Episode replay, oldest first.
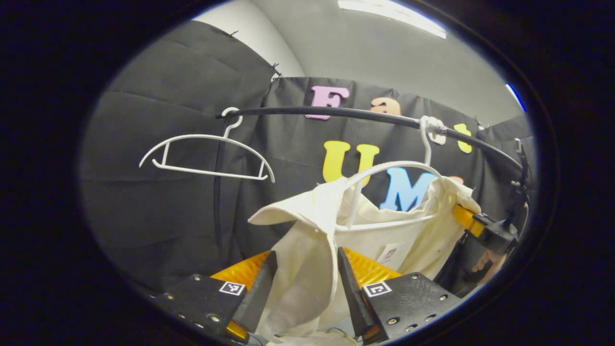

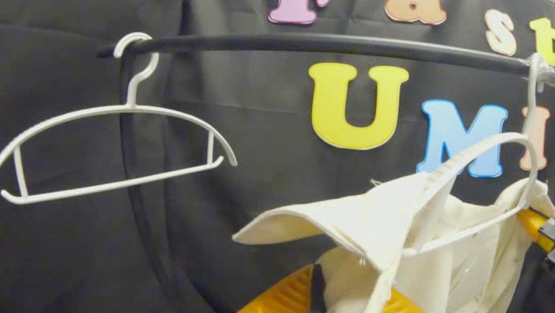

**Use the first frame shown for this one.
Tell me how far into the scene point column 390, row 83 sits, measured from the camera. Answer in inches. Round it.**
approx. 75 in

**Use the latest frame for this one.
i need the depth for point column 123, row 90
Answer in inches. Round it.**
approx. 12 in

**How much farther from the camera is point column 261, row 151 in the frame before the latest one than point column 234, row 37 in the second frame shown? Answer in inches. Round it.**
35 in

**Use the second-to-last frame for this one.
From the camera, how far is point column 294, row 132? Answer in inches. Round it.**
approx. 43 in

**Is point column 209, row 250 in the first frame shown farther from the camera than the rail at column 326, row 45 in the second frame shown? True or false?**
true

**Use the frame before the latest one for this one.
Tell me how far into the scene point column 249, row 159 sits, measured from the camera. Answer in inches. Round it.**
approx. 44 in

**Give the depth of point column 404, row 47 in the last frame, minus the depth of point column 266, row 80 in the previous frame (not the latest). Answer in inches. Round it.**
-38 in

